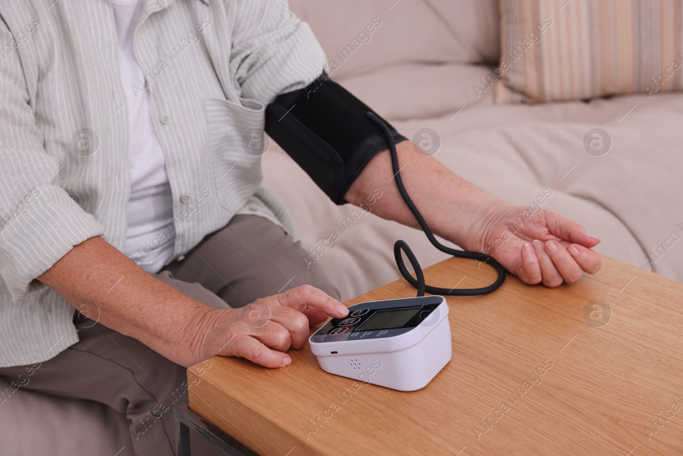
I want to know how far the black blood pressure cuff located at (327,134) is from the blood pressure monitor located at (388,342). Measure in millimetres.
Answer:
About 394 millimetres, straight-line.
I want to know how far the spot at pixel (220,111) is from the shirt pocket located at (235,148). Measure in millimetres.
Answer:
About 56 millimetres, straight-line.
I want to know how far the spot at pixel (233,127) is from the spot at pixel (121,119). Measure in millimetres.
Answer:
About 167 millimetres, straight-line.
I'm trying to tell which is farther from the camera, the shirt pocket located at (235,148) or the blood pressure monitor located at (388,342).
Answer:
The shirt pocket is further.
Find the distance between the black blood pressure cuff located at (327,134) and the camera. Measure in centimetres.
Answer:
Its depth is about 107.8 centimetres.
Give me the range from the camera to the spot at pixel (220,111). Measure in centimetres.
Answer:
The spot at pixel (220,111) sits about 110.9 centimetres away.
